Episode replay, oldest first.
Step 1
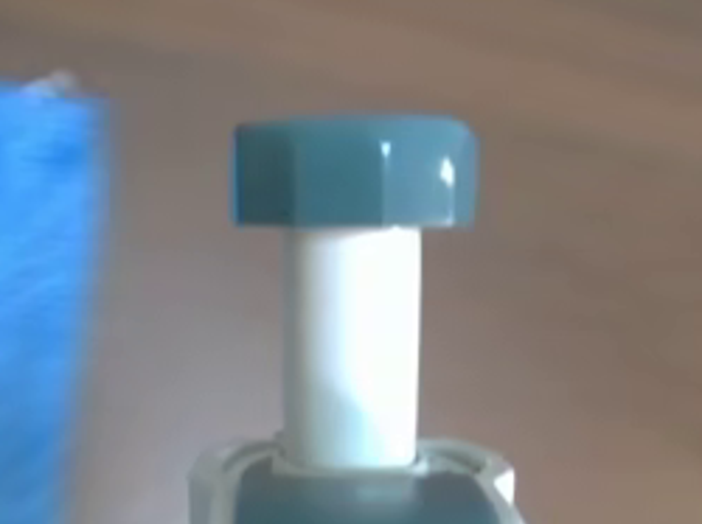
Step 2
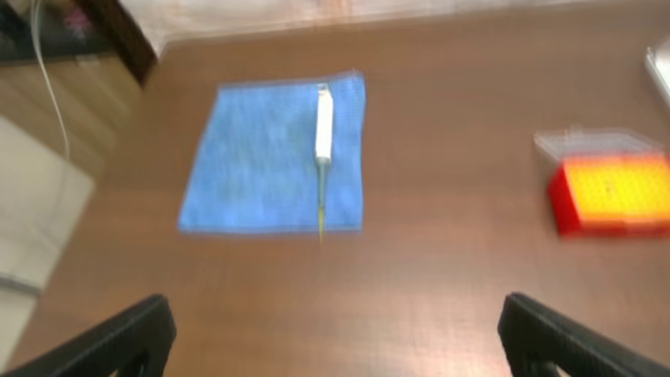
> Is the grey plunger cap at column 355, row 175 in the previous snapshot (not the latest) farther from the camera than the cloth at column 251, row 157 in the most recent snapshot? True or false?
False.
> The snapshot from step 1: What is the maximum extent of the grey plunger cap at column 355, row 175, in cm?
1.9 centimetres.
